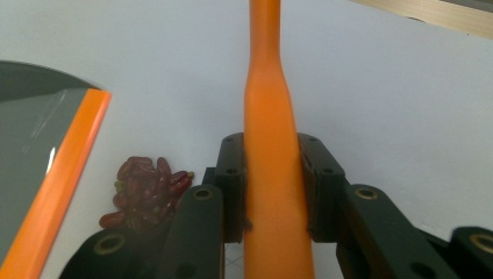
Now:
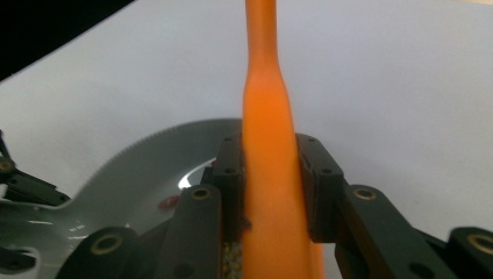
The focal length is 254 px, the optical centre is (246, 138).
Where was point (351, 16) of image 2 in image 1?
out of view
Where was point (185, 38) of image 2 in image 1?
[48, 0]
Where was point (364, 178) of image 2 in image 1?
[175, 149]
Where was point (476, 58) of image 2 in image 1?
[313, 44]
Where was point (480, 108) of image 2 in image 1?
[299, 89]
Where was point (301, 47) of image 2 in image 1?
[166, 20]
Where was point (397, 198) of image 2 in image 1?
[197, 167]
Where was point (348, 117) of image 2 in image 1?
[183, 92]
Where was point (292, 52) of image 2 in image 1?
[155, 25]
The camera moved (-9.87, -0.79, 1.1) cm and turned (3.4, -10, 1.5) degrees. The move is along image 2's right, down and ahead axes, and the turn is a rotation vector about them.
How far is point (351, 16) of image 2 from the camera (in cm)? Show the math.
In image 1: out of view, so can't triangulate
Depth ≈ 29.2 cm
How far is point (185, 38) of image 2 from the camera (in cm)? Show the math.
In image 1: (48, 0)
Lens distortion: small
With the camera's turn undone = (48, 0) rotated by (-3.4, 10, -1.5) degrees = (113, 36)
Parallax in x = 113 - 185 = -72 px
Pixels from centre = 113 - 246 = -133 px
Depth = (focal length × move right - pixels from centre × move ahead) / parallax = (254 × (-9.87) - (-133) × 1.1) / (-72) = (-2506.98 - (-146.3)) / (-72) = -2360.68 / (-72) = 32.8 cm
